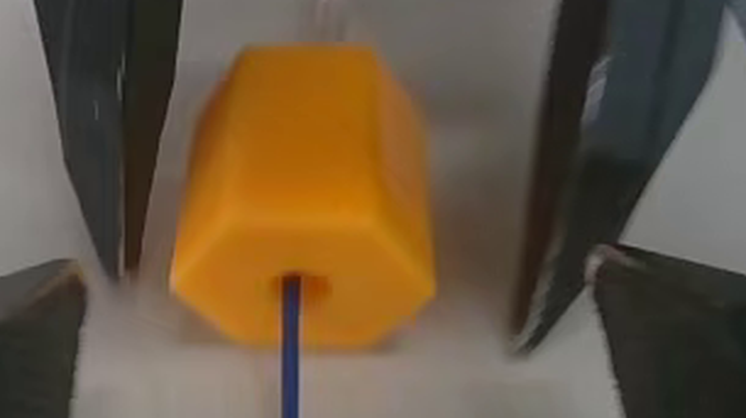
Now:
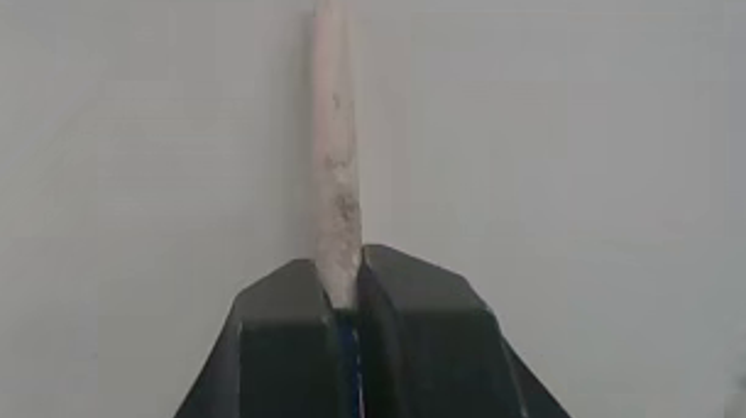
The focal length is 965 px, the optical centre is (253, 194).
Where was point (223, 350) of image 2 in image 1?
on the gripper
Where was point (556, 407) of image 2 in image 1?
on the gripper
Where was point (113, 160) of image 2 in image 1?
out of view
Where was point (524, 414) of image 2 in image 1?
on the gripper
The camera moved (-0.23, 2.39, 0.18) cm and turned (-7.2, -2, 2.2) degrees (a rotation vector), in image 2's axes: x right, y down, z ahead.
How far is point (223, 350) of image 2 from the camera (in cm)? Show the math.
Same point in image 1: it moves with the camera, so can't triangulate
Depth ≈ 7.7 cm
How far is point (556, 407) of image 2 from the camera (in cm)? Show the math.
Same point in image 1: it moves with the camera, so can't triangulate
Depth ≈ 7.0 cm
